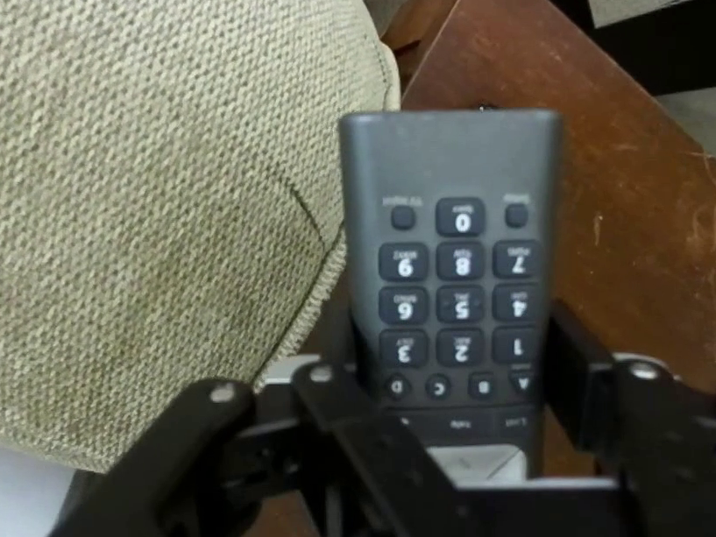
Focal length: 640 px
Prompt: Is pixel 281,484 or is the sofa at 70,184 the farther one from the camera?
Response: That would be the sofa at 70,184.

Prompt: Going by depth from the camera, is pixel 622,406 the nearer one relative to the remote at 460,281? True or false?
Response: true

Prompt: Say the depth of pixel 302,38.
Response: Pixel 302,38 sits about 22.8 centimeters away.

Prompt: closer one? pixel 336,24 / the reddish-brown table at 648,228
Response: The closer one is pixel 336,24.

